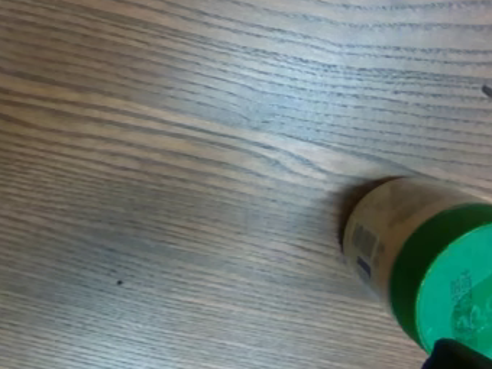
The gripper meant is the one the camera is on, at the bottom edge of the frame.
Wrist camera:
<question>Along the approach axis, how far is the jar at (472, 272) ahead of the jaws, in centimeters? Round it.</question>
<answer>7 cm</answer>
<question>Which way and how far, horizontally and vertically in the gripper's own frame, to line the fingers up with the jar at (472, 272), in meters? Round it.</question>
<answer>0.10 m to the right and 0.03 m down</answer>
